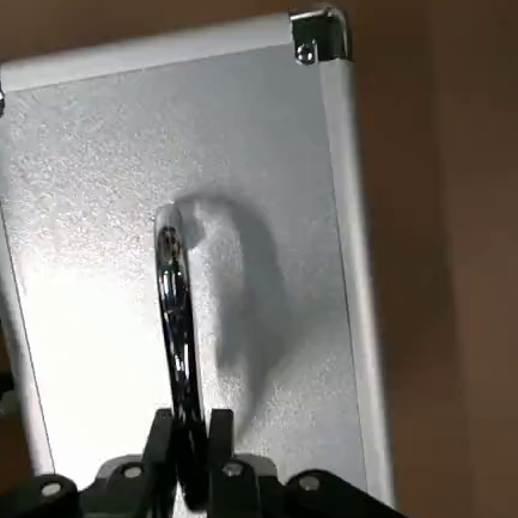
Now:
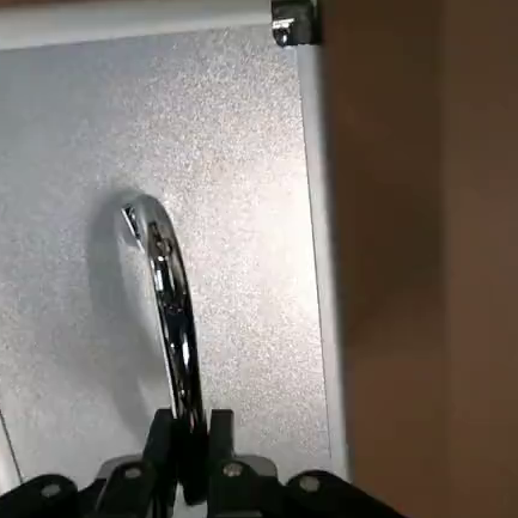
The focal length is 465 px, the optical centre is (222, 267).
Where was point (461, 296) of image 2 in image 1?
[495, 333]
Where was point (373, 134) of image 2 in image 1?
[401, 170]
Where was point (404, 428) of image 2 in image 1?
[444, 481]
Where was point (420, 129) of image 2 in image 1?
[446, 165]
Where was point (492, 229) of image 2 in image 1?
out of view
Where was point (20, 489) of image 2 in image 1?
on the gripper
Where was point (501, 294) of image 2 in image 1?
out of view
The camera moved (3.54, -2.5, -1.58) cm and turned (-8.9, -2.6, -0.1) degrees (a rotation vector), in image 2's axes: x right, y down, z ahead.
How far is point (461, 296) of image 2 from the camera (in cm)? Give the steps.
Match in image 1: (495, 333)
Lens distortion: small
Without the rotation = (495, 333) rotated by (8.9, 2.6, 0.1) degrees = (521, 262)
Disparity in x = 521 − 461 = 60 px
Pixels from centre = 521 − 222 = 299 px
Depth = (focal length × move right − pixels from centre × move ahead) / disparity = (465 × 3.54 − 299 × (-1.58)) / 60 = (1646.1 − (-472.42)) / 60 = 2118.52 / 60 = 35.3 cm
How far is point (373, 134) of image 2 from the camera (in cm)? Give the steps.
Match in image 1: (401, 170)
Lens distortion: small
Without the rotation = (401, 170) rotated by (8.9, 2.6, 0.1) degrees = (435, 89)
Disparity in x = 435 − 373 = 62 px
Pixels from centre = 435 − 222 = 213 px
Depth = (focal length × move right − pixels from centre × move ahead) / disparity = (465 × 3.54 − 213 × (-1.58)) / 62 = (1646.1 − (-336.54)) / 62 = 1982.64 / 62 = 32.0 cm
